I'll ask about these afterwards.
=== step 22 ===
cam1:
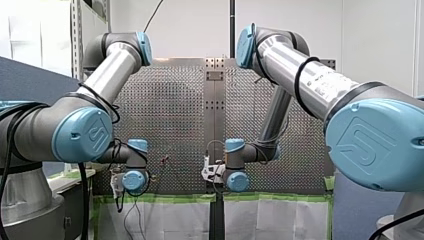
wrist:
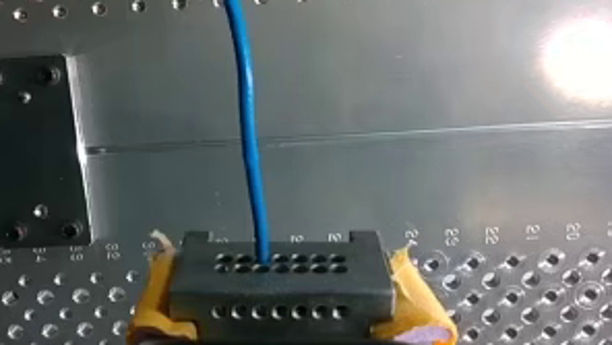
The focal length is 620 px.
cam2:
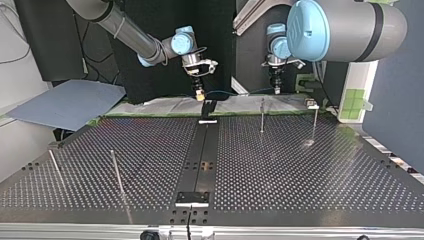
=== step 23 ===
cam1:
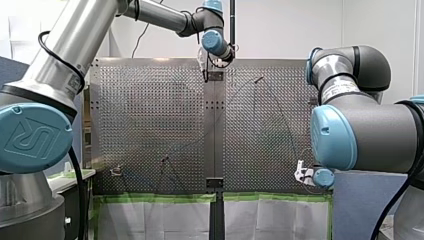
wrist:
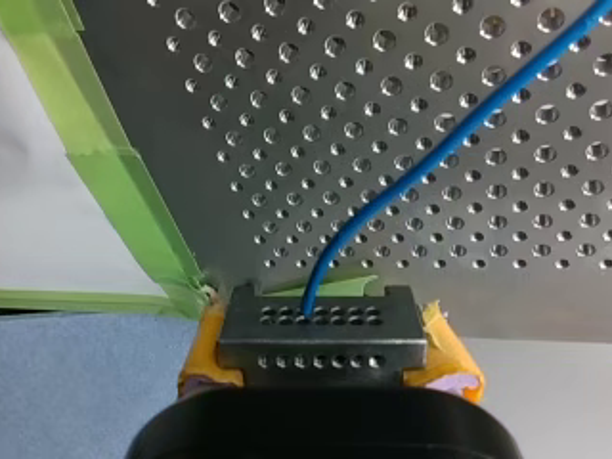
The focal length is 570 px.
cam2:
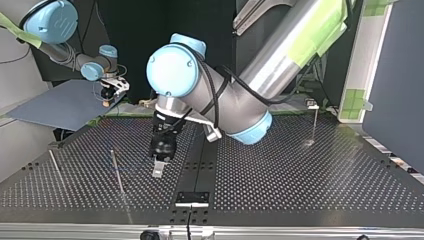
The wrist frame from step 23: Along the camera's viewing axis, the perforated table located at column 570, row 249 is 291 mm out.
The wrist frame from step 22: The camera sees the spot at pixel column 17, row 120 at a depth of 311 mm.
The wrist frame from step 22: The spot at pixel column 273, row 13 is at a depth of 303 mm.
